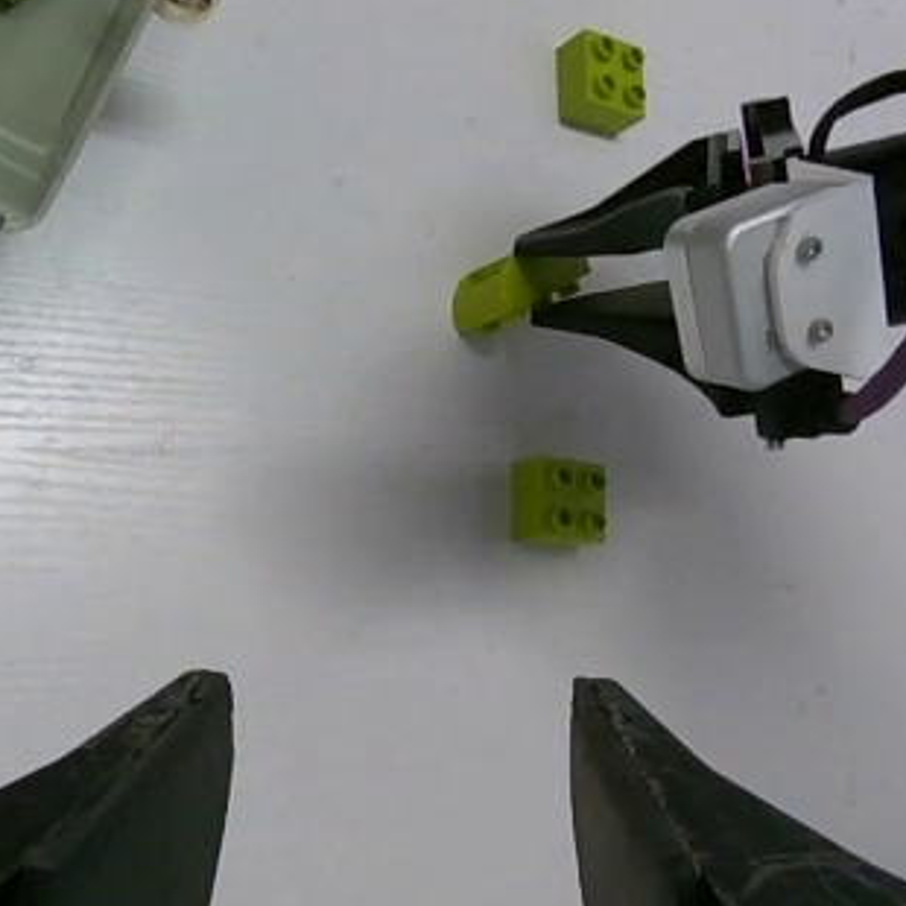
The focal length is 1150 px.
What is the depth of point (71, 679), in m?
0.352
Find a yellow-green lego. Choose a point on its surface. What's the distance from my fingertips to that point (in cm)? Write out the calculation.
Where the fingertips would meet: pixel (395, 701), depth ≈ 14.9 cm
Yellow-green lego: pixel (597, 65), depth ≈ 46.9 cm
Ahead = object depth - fingertip depth = 46.9 - 14.9 = 32.0 cm
Right of the fingertips ≈ 7.1 cm
Down from the fingertips ≈ -22.4 cm
Straight-line distance = sqrt(ahead^2 + right^2 + down^2) = sqrt(32.0^2 + 7.1^2 + (-22.4)^2) = 39.7 cm
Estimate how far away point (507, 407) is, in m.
0.451
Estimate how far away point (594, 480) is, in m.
0.449
